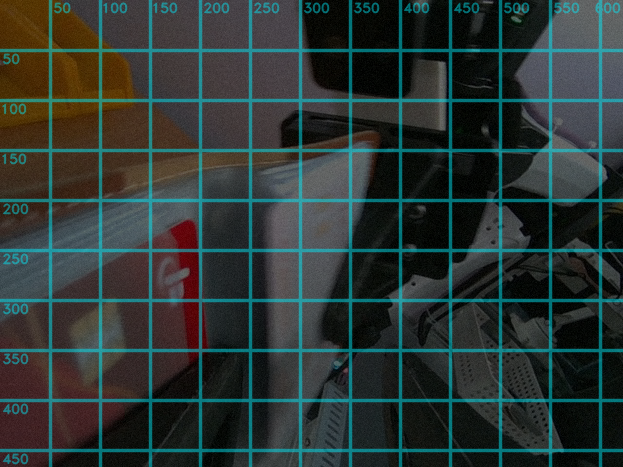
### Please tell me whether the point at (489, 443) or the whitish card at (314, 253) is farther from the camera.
the whitish card at (314, 253)

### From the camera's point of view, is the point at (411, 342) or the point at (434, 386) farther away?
the point at (411, 342)

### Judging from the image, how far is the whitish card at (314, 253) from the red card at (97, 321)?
about 5.8 cm

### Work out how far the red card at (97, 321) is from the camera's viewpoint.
about 5.7 cm

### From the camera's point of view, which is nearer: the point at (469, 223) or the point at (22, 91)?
the point at (469, 223)

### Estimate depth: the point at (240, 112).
about 73.2 cm

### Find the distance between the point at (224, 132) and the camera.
about 75.1 cm

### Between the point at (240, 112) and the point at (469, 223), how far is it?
about 63.4 cm

